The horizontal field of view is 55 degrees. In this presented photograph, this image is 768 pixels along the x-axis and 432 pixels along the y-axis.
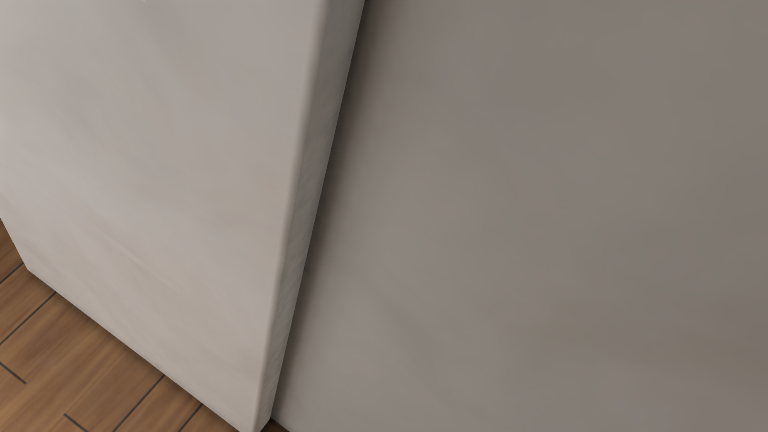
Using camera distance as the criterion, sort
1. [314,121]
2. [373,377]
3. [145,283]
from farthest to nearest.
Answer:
1. [145,283]
2. [373,377]
3. [314,121]

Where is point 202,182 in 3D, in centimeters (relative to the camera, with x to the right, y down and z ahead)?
(-24.1, -4.4, 97.6)

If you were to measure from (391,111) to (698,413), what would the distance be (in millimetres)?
492

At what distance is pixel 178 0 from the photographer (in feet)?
2.339

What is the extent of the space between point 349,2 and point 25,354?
1.684m

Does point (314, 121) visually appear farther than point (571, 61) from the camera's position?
Yes

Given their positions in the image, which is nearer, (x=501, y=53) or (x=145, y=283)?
(x=501, y=53)

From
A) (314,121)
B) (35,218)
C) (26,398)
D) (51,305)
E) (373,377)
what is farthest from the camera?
(51,305)

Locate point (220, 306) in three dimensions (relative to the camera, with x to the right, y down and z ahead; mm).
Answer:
(-289, 160, 1299)

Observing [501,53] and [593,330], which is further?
[593,330]

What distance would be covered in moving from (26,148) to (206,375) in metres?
0.680

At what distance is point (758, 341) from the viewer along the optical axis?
70.4 cm

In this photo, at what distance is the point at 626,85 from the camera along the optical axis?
58.6 cm

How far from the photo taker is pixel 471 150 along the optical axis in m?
0.748

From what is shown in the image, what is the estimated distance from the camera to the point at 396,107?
76.8cm

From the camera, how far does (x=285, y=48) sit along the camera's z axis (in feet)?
2.195

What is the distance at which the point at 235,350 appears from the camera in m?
1.437

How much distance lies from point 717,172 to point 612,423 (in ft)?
1.596

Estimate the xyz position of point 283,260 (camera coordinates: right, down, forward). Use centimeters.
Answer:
(-13.9, 6.2, 101.7)

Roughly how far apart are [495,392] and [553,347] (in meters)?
0.212

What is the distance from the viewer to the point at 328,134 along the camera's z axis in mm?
833

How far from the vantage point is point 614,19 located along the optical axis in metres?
0.551

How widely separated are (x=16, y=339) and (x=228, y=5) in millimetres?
1619
